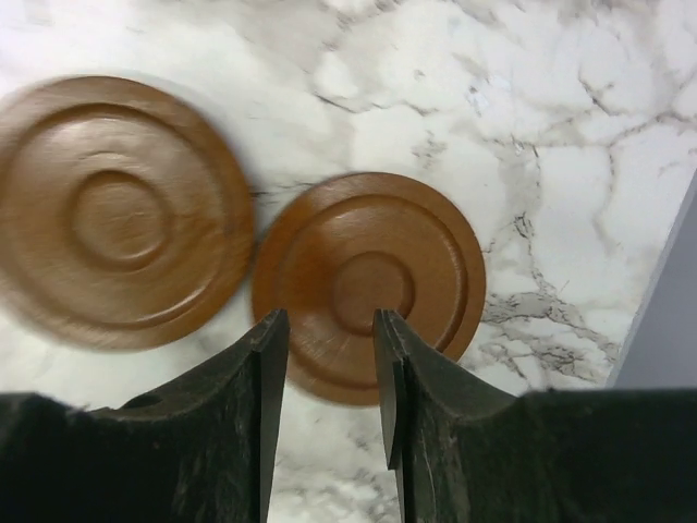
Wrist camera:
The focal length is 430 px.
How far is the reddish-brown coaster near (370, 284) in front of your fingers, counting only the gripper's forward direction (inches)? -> 1.4 inches forward.
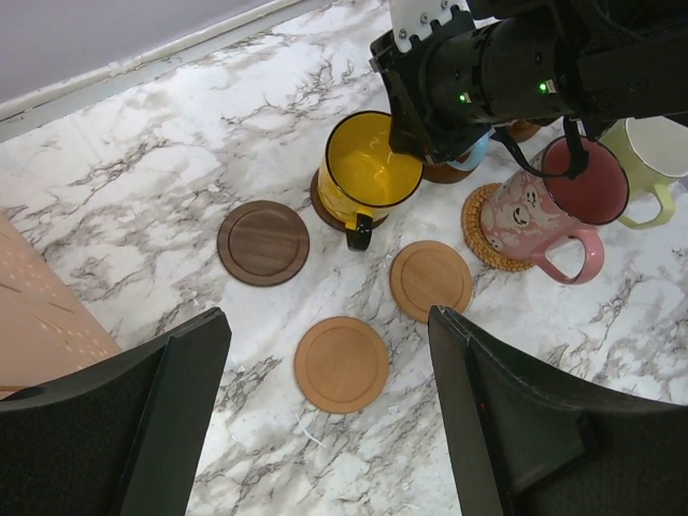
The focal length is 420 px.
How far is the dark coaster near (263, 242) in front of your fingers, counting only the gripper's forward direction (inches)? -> 8.0 inches forward.
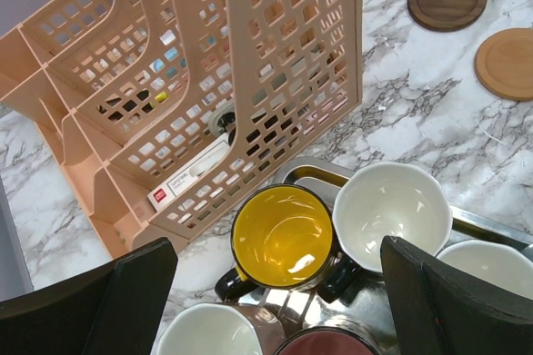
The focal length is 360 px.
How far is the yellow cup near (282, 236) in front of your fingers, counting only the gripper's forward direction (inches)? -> 5.2 inches forward.
